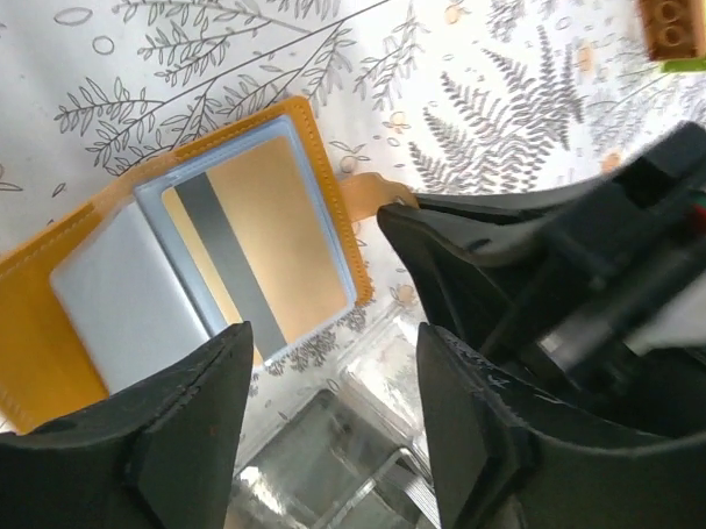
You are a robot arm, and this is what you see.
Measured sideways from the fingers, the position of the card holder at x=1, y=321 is 11.3 cm to the left.
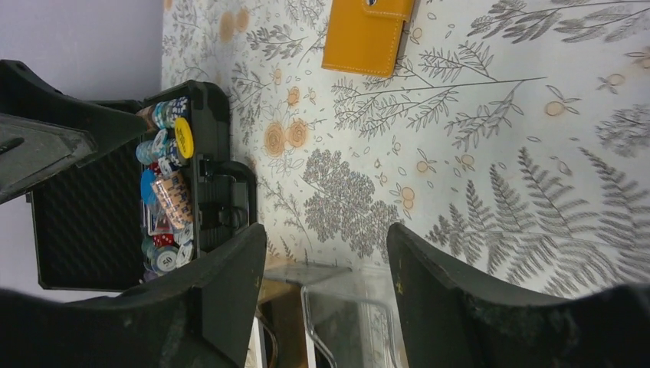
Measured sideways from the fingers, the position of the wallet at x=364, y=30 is 2.8 cm to the right.
